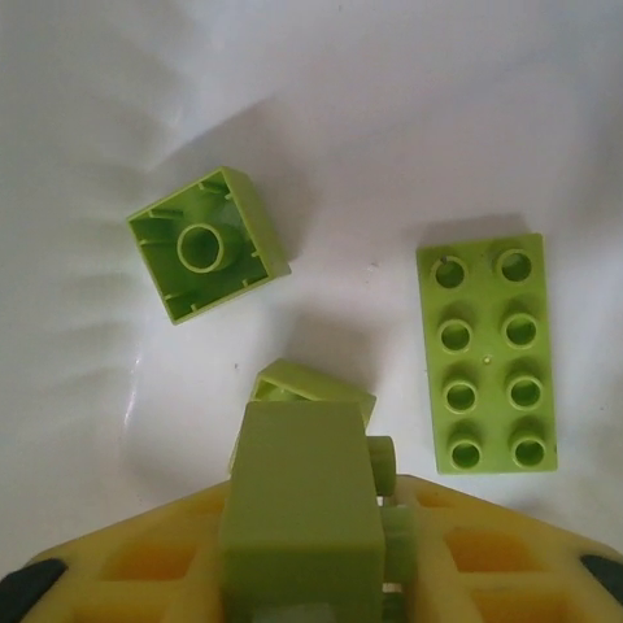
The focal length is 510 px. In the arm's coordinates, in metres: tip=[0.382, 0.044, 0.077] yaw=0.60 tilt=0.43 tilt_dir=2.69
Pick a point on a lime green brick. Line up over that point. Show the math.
Lime green brick: pixel (297, 480)
Going straight down, the gripper lands at: (318, 506)
Gap right in the image ~ 0.002 m
Gap up in the image ~ 0.016 m
Image right, in the arm's axes = (cos(yaw), sin(yaw)) = (cos(0.60), sin(0.60)) = (0.825, 0.565)
Image up, in the arm's axes = (-sin(yaw), cos(yaw)) = (-0.565, 0.825)
Move = gap right * image right + gap up * image up = 0.002 * (0.825, 0.565) + 0.016 * (-0.565, 0.825) = (-0.007, 0.014) m
New position = tip + move = (0.382, 0.044) + (-0.007, 0.014) = (0.375, 0.058) m
Length of the move = sqrt((-0.007)**2 + 0.014**2) = 0.016 m
Lined up already (within 0.02 m)? 0.016 < 0.02, so yes
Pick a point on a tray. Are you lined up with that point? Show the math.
Tray: pixel (48, 156)
Going straight down, the gripper lands at: (318, 506)
Gap right in the image ~ -0.064 m
Gap up in the image ~ 0.070 m
Image right, in the arm's axes = (cos(yaw), sin(yaw)) = (cos(0.60), sin(0.60)) = (0.825, 0.565)
Image up, in the arm's axes = (-sin(yaw), cos(yaw)) = (-0.565, 0.825)
Move = gap right * image right + gap up * image up = -0.064 * (0.825, 0.565) + 0.070 * (-0.565, 0.825) = (-0.092, 0.022) m
New position = tip + move = (0.382, 0.044) + (-0.092, 0.022) = (0.290, 0.066) m
Length of the move = sqrt((-0.092)**2 + 0.022**2) = 0.095 m
Lined up (within 0.02 m)? 0.095 >= 0.02, so no
